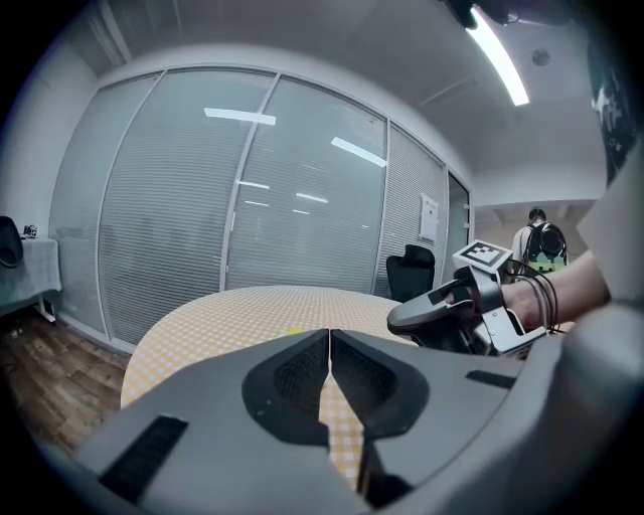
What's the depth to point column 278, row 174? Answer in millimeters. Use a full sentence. The estimated depth of point column 278, row 174 from the camera is 885 mm.
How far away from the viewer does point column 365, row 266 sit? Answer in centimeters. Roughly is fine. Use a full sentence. In camera coordinates, point column 365, row 266 has a depth of 117 cm.
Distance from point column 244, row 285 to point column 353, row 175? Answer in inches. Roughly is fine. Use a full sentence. The actual distance between point column 353, row 175 and point column 244, row 285 is close to 43 in.
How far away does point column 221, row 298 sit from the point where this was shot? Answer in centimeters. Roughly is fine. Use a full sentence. From the lens, point column 221, row 298 is about 49 cm away.
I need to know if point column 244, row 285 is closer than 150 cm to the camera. Yep.
